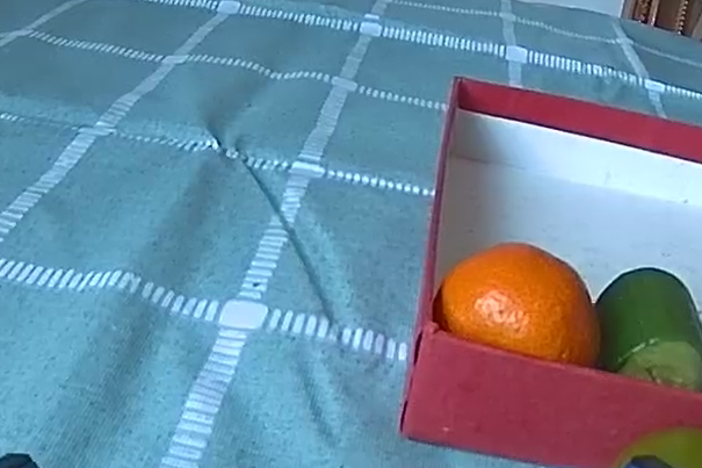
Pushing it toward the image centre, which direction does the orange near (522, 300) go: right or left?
left
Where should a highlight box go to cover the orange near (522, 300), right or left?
right
